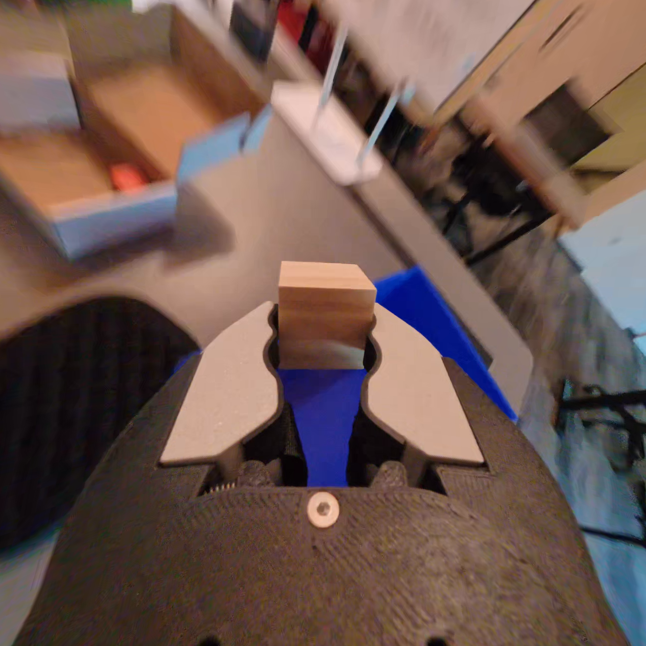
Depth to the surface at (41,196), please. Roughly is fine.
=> 25 cm
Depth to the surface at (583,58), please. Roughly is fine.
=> 345 cm
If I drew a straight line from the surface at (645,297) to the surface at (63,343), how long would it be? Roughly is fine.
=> 520 cm
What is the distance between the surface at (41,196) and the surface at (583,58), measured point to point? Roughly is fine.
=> 579 cm
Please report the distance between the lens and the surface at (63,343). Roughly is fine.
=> 20 cm
